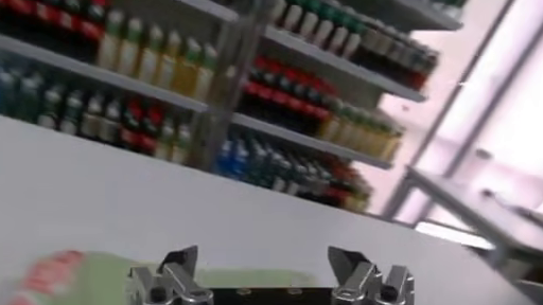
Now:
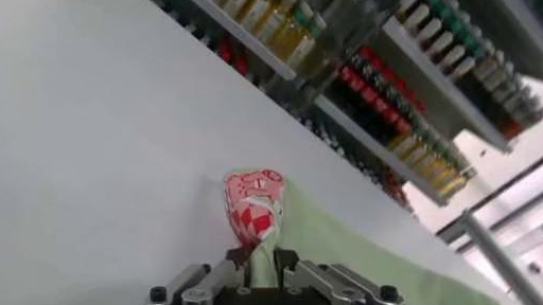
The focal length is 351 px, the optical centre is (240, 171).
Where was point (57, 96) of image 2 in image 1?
out of view
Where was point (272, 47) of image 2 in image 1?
[176, 89]
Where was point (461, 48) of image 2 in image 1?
[343, 28]
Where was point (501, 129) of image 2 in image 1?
[407, 83]
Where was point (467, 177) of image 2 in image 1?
[400, 135]
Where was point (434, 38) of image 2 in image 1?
[315, 29]
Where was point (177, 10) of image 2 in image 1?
[79, 88]
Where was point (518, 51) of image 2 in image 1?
[394, 13]
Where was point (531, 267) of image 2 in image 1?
[485, 193]
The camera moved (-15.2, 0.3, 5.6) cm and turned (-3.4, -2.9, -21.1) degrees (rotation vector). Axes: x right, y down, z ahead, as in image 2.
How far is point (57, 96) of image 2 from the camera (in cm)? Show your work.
In image 1: out of view, so can't triangulate
Depth by eye ≈ 21.8 cm
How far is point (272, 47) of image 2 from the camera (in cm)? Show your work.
In image 1: (176, 89)
Lens distortion: small
With the camera's turn undone = (176, 89) rotated by (3.4, 2.9, 21.1) degrees = (231, 53)
Shift in x = 231 - 272 = -41 px
Pixels from centre = 231 - 240 = -9 px
Depth = (focal length * move right - pixels from centre * move ahead) / shift = (351 * (-15.2) - (-9) * 5.6) / (-41) = (-5335.2 - (-50.4)) / (-41) = -5284.8 / (-41) = 128.9 cm
